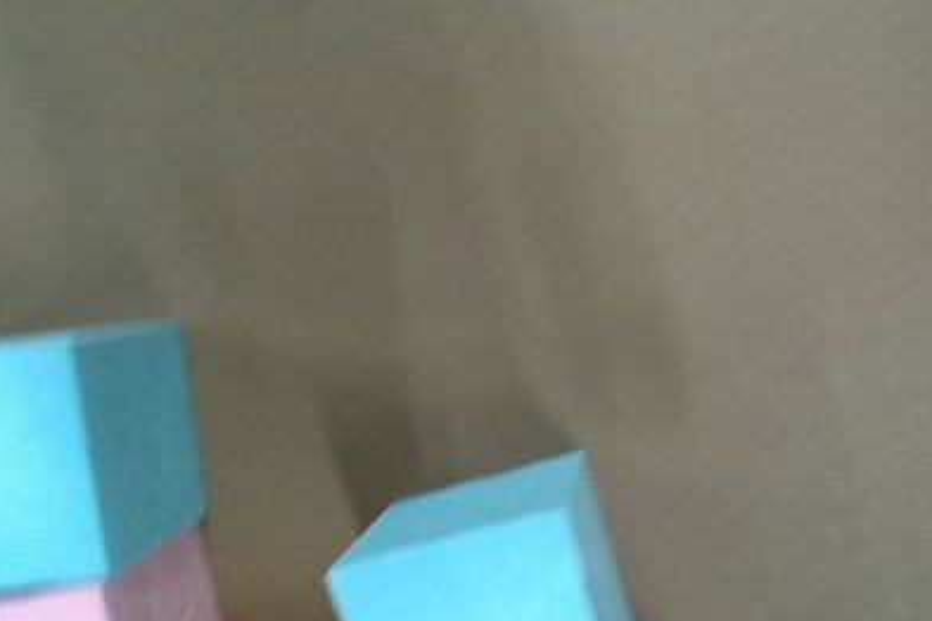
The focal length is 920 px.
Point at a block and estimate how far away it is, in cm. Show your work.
Pixel: (15, 465)
Edges: (2, 340), (34, 587)
Apparent size = sqrt((34 - 2)^2 + (587 - 340)^2) = 249 px
Real size: about 5.9 cm
Distance from the camera = focal length * real size / apparent size = 920 * 5.9 / 249 = 21.8 cm
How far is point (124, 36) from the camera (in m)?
0.263
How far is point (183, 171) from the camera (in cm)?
26.5
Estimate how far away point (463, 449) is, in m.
0.266
